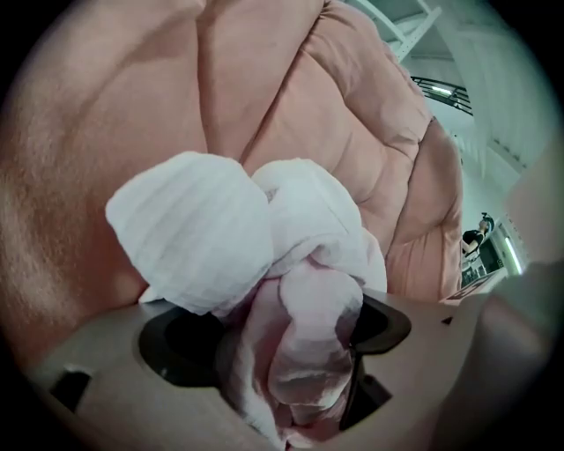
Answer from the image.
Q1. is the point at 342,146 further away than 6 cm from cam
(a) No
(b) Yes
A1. b

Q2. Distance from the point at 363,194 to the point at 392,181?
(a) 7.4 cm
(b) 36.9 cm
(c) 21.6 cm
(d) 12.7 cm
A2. a

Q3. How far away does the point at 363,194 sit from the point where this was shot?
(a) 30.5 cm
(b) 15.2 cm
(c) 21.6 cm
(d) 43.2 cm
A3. c

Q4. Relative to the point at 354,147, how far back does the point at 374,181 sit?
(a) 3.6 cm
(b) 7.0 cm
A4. a

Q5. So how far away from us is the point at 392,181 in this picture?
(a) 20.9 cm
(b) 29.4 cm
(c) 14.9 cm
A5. a

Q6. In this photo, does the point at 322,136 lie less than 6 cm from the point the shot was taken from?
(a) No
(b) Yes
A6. a

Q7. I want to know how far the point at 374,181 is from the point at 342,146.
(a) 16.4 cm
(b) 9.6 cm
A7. b

